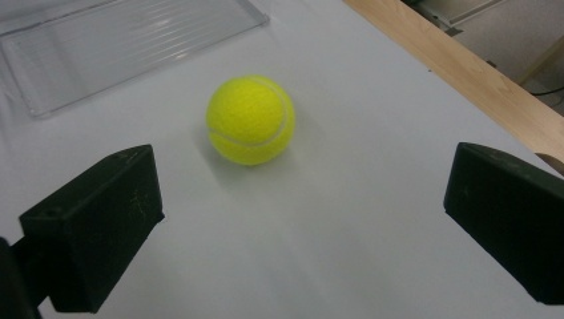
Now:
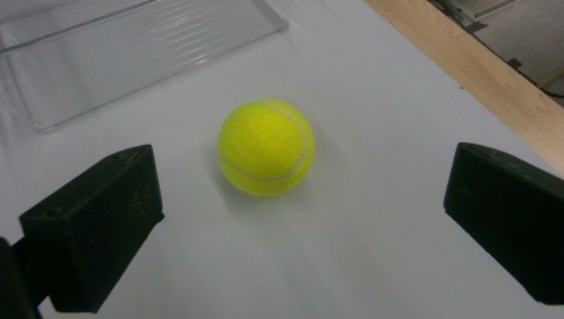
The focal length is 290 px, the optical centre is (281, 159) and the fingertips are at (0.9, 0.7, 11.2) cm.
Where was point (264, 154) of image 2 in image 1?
[248, 119]
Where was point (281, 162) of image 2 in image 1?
[264, 127]
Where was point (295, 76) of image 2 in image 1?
[277, 64]
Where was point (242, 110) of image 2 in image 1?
[228, 84]
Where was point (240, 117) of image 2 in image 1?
[226, 89]
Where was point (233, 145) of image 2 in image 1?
[220, 113]
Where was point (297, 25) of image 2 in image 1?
[278, 20]
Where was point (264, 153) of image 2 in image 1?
[247, 118]
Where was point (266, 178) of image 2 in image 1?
[251, 143]
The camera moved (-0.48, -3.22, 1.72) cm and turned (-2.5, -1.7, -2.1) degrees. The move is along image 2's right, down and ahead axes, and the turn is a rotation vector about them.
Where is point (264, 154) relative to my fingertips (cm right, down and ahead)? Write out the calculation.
In image 1: (248, 119)
Lens distortion: small
Corrected for the turn = (248, 119) rotated by (2.5, 1.7, 2.1) degrees = (258, 105)
Parallax in y = 105 − 154 = -49 px
Pixels from centre = 105 − 159 = -54 px
Depth = (focal length × move down − pixels from centre × move ahead) ÷ parallax = (290 × (-3.22) − (-54) × 1.72) ÷ (-49) = (-933.8 − (-92.88)) ÷ (-49) = -840.92 ÷ (-49) = 17.2 cm
Right of the camera = (x − centre x) × depth ÷ focal length = (264 − 281) × 17.2 ÷ 290 = -1.0 cm
Down from the camera = (y − centre y) × depth ÷ focal length = (154 − 159) × 17.2 ÷ 290 = -0.3 cm
Offset = (right, down, depth) − fingertips = (-1.0, -0.3, 17.2) − (0.9, 0.7, 11.2) = (-1.9, -1.0, 6.0) cm
Would closing now pinch that exact spot? no
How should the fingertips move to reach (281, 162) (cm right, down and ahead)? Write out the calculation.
In image 1: (264, 127)
Lens distortion: small
Corrected for the turn = (264, 127) rotated by (2.5, 1.7, 2.1) degrees = (274, 114)
Parallax in y = 114 − 162 = -48 px
Pixels from centre = 114 − 159 = -45 px
Depth = (focal length × move down − pixels from centre × move ahead) ÷ parallax = (290 × (-3.22) − (-45) × 1.72) ÷ (-48) = (-933.8 − (-77.4)) ÷ (-48) = -856.4 ÷ (-48) = 17.8 cm
Right of the camera = (x − centre x) × depth ÷ focal length = (281 − 281) × 17.8 ÷ 290 = 0.0 cm
Down from the camera = (y − centre y) × depth ÷ focal length = (162 − 159) × 17.8 ÷ 290 = 0.2 cm
Offset = (right, down, depth) − fingertips = (0.0, 0.2, 17.8) − (0.9, 0.7, 11.2) = (-0.9, -0.5, 6.6) cm
Would closing now pinch that exact spot? no
